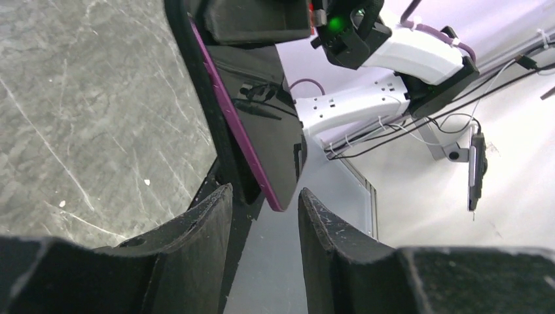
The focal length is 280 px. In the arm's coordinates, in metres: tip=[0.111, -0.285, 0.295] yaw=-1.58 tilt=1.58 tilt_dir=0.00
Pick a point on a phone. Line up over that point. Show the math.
Phone: pixel (252, 117)
Going straight down, the gripper lands at: (89, 291)
Offset right in the picture ≈ -0.017 m, ignoring height (the point only appears right of the landing spot because of the viewpoint)
Offset up in the picture ≈ 0.039 m
Picture right, in the arm's axes = (cos(yaw), sin(yaw)) = (cos(-1.58), sin(-1.58)) = (-0.009, -1.000)
Picture up, in the arm's axes = (-sin(yaw), cos(yaw)) = (1.000, -0.009)
Move = offset right × picture right + offset up × picture up = -0.017 × (-0.009, -1.000) + 0.039 × (1.000, -0.009) = (0.039, 0.017) m
New position = tip + move = (0.111, -0.285) + (0.039, 0.017) = (0.150, -0.268) m
Length of the move = √(0.039² + 0.017²) = 0.043 m
Lined up before moving (within 0.02 m)? 0.043 ≥ 0.02, so no
